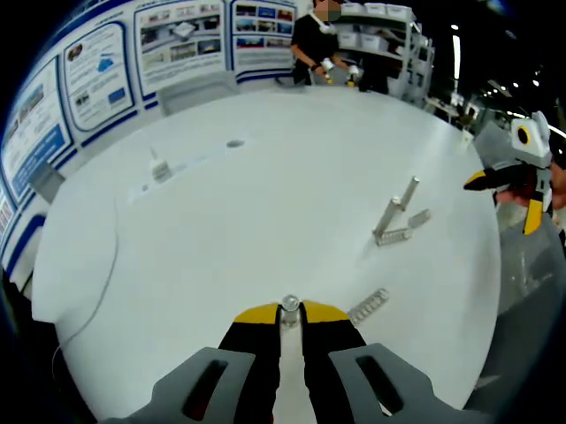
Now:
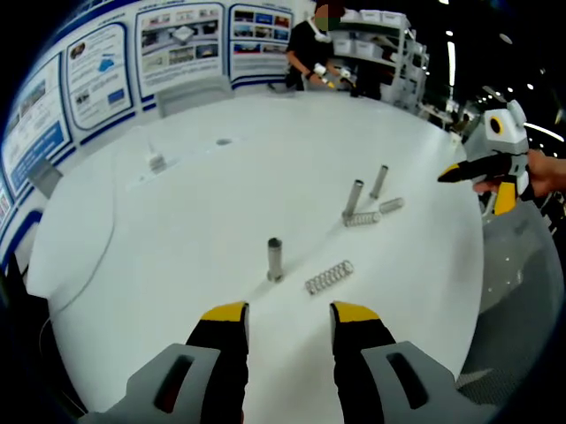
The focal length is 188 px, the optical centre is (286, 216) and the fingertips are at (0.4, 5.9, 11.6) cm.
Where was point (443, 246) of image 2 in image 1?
[465, 259]
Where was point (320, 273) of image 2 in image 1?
[356, 305]
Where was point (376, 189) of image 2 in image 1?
[404, 202]
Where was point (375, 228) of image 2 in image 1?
[406, 246]
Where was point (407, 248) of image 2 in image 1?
[436, 267]
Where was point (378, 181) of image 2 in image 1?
[406, 195]
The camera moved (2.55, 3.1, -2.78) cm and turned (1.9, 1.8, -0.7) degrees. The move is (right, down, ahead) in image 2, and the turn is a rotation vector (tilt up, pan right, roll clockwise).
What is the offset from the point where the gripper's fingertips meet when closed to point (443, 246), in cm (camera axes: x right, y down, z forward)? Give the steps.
In image 1: (465, 259)
Lens distortion: too large to triangulate
Depth ≈ 21.3 cm
Right of the camera ≈ 24.4 cm
Down from the camera ≈ 4.7 cm
Offset = (right, down, depth) − fingertips = (24.4, 4.7, 21.3) − (0.4, 5.9, 11.6) = (24.0, -1.2, 9.7) cm
If I closed now, would that point be between the fingertips? no
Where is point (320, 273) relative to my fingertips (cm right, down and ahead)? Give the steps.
In image 1: (356, 305)
Lens distortion: too large to triangulate
Depth ≈ 18.8 cm
Right of the camera ≈ 3.6 cm
Down from the camera ≈ 6.0 cm
Offset = (right, down, depth) − fingertips = (3.6, 6.0, 18.8) − (0.4, 5.9, 11.6) = (3.2, 0.1, 7.2) cm
If I closed now, would that point be between the fingertips? no
